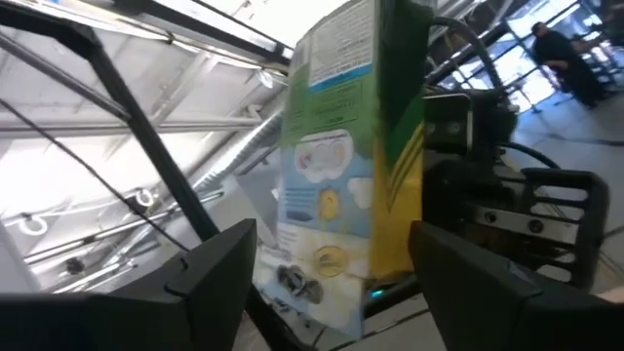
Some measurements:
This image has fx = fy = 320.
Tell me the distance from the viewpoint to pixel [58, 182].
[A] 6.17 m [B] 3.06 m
B
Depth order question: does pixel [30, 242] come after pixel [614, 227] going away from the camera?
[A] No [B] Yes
B
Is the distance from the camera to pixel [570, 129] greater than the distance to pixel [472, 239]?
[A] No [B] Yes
B
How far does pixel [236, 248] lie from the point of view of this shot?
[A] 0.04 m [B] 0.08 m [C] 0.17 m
B
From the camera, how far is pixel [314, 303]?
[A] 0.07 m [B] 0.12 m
B
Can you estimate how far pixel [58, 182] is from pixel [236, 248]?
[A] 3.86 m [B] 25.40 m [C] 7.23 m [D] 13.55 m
A
